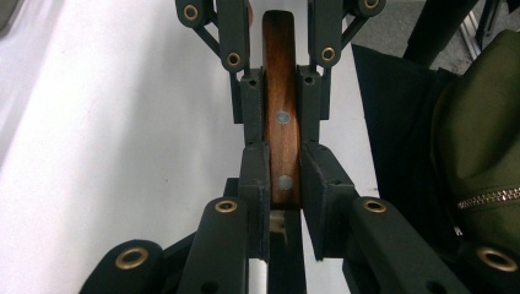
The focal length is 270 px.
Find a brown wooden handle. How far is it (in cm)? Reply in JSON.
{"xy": [282, 129], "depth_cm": 9.3}
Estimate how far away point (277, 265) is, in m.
0.08
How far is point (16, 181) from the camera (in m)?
0.16
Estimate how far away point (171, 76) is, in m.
0.19
